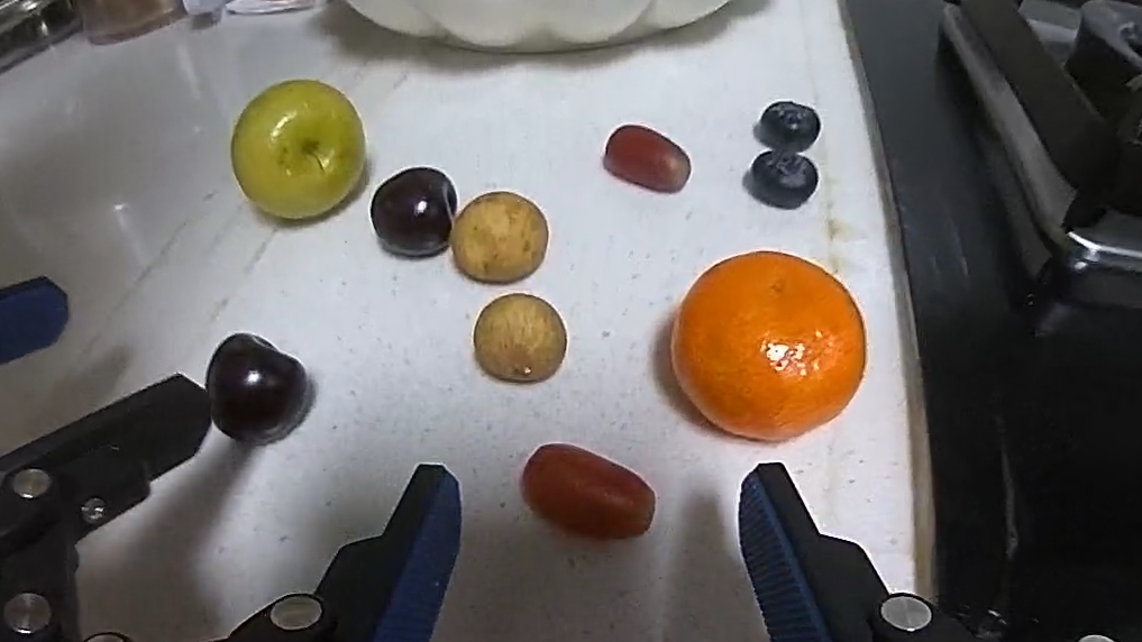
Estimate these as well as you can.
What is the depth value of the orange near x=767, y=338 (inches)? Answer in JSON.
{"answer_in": 5.6}

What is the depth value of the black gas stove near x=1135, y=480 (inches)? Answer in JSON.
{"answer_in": 5.2}

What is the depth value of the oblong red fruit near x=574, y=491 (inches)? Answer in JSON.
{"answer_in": 5.5}

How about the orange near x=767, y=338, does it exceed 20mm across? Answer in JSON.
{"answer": true}

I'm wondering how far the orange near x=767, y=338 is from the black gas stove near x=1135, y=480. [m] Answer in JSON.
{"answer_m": 0.109}

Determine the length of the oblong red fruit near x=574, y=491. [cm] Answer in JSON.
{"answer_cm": 3.0}

